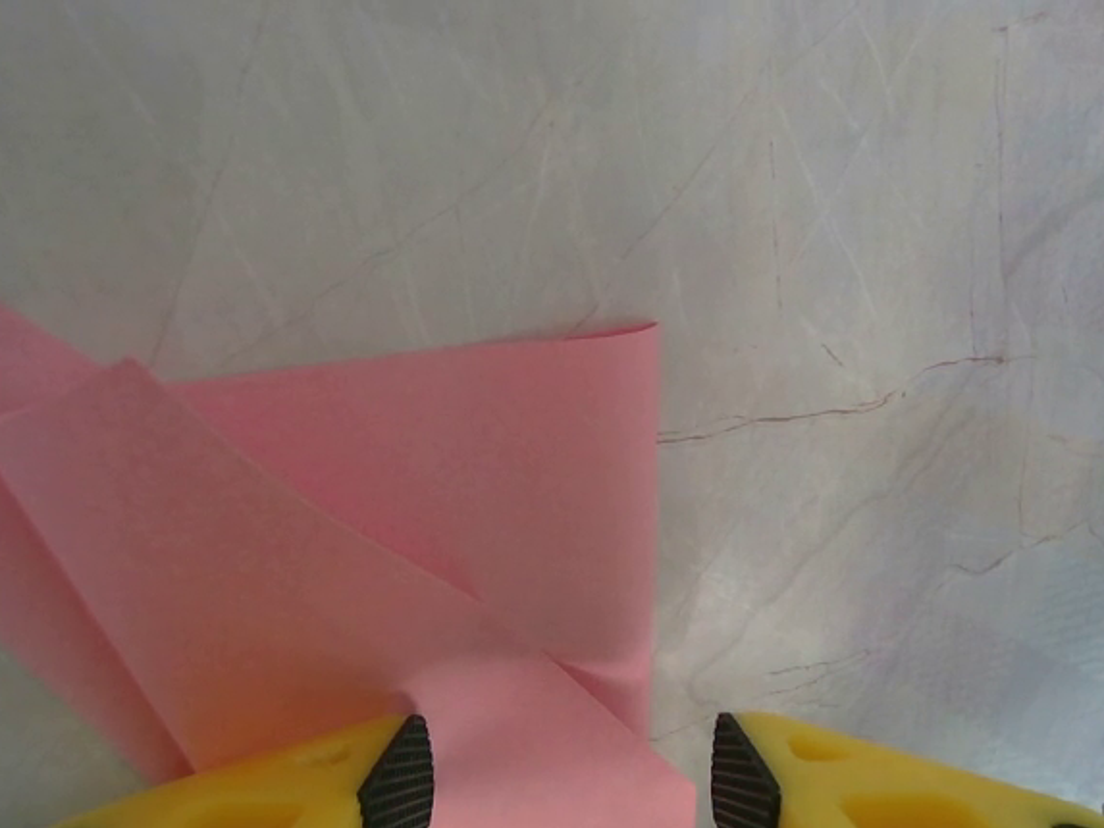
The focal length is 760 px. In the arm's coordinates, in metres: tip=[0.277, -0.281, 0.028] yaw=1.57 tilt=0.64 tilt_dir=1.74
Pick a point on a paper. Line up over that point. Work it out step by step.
Paper: pixel (291, 547)
Spot straight below the gripper: (524, 710)
Gap right in the image ~ -0.026 m
Gap up in the image ~ 0.031 m
Image right, in the arm's axes = (cos(yaw), sin(yaw)) = (cos(1.57), sin(1.57)) = (0.001, 1.000)
Image up, in the arm's axes = (-sin(yaw), cos(yaw)) = (-1.000, 0.001)
Move = gap right * image right + gap up * image up = -0.026 * (0.001, 1.000) + 0.031 * (-1.000, 0.001) = (-0.031, -0.026) m
Goal = tip + move = (0.277, -0.281) + (-0.031, -0.026) = (0.246, -0.307) m
Distance to move = sqrt((-0.031)**2 + (-0.026)**2) = 0.040 m
Already lined up (within 0.02 m)? 0.040 >= 0.02, so no
